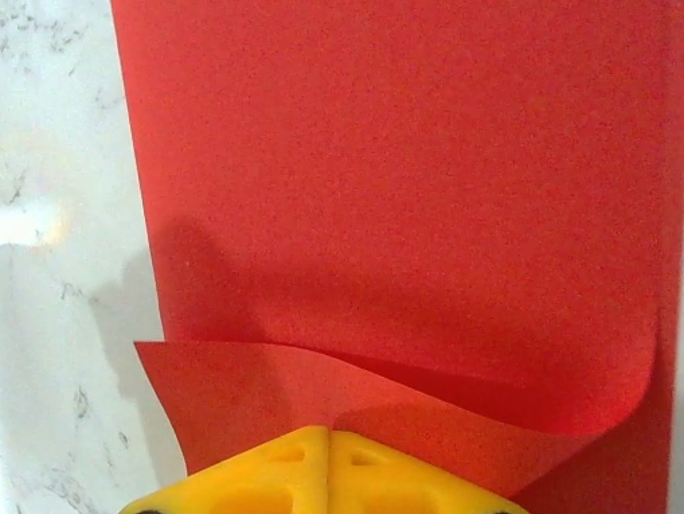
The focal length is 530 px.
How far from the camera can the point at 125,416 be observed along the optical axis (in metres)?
0.15

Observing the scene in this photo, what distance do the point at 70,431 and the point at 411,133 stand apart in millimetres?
164

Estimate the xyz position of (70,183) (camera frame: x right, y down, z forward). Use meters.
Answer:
(-0.074, -0.020, 0.142)

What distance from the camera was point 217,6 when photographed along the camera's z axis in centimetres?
9.1

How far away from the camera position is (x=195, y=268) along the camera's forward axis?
0.11m

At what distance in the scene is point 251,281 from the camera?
9.9 cm

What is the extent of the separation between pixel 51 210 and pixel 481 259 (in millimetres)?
135

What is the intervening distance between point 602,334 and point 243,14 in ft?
0.24

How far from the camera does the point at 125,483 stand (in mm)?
155

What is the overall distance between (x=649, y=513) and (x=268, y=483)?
0.05m

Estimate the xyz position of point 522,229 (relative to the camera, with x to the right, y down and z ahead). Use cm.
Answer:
(2.2, -0.3, 6.5)

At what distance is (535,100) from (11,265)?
18.7 centimetres

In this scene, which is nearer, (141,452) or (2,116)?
(141,452)

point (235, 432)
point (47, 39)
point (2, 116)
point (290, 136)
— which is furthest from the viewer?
point (2, 116)

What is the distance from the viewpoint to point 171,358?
0.11m

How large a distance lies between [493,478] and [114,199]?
0.342 ft

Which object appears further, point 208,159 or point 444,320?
point 208,159

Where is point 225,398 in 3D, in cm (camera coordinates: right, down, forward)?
(-2.4, 2.9, 10.8)

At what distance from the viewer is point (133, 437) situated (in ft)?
0.48

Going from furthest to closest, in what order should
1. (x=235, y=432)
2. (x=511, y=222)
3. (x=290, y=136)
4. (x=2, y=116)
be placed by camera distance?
(x=2, y=116)
(x=235, y=432)
(x=290, y=136)
(x=511, y=222)

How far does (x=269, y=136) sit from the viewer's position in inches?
3.50

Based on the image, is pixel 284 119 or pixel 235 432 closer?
pixel 284 119

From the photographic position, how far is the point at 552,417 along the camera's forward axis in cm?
6.6
